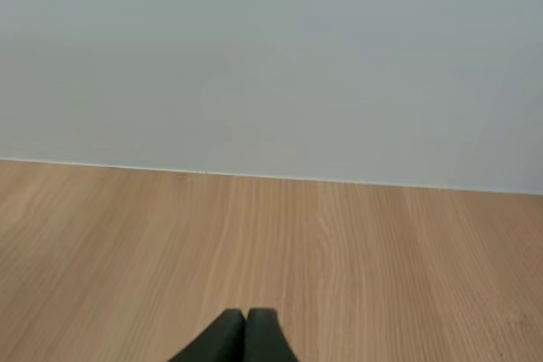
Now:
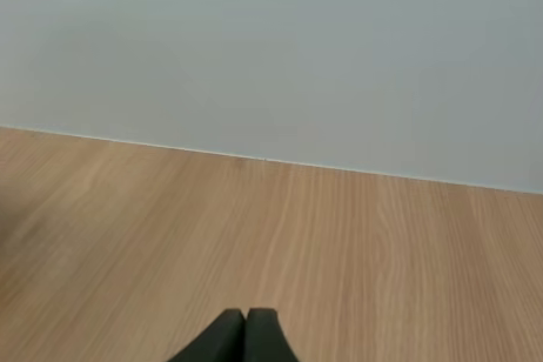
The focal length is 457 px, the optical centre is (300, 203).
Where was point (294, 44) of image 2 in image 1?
[225, 58]
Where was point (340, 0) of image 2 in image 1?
[267, 15]
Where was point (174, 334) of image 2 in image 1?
[117, 358]
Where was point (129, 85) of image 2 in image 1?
[60, 105]
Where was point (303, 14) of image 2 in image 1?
[232, 30]
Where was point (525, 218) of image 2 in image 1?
[457, 214]
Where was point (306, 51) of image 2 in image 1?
[237, 65]
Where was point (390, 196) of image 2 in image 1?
[330, 202]
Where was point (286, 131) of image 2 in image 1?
[224, 143]
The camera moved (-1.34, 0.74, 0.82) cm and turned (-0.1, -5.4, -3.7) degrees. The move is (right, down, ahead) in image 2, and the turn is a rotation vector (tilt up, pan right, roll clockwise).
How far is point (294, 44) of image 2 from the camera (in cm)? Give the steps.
Match in image 1: (225, 58)
Lens distortion: small
Corrected for the turn = (225, 58) rotated by (0.1, 5.4, 3.7) degrees = (278, 55)
Shift in x = 278 - 294 = -16 px
Pixels from centre = 278 - 300 = -22 px
Depth = (focal length * move right - pixels from centre * move ahead) / shift = (457 * (-1.34) - (-22) * 0.82) / (-16) = (-612.38 - (-18.04)) / (-16) = -594.34 / (-16) = 37.1 cm
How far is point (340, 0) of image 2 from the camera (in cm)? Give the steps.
Match in image 1: (267, 15)
Lens distortion: small
Corrected for the turn = (267, 15) rotated by (0.1, 5.4, 3.7) degrees = (322, 14)
Shift in x = 322 - 340 = -18 px
Pixels from centre = 322 - 300 = 22 px
Depth = (focal length * move right - pixels from centre * move ahead) / shift = (457 * (-1.34) - 22 * 0.82) / (-18) = (-612.38 - 18.04) / (-18) = -630.42 / (-18) = 35.0 cm
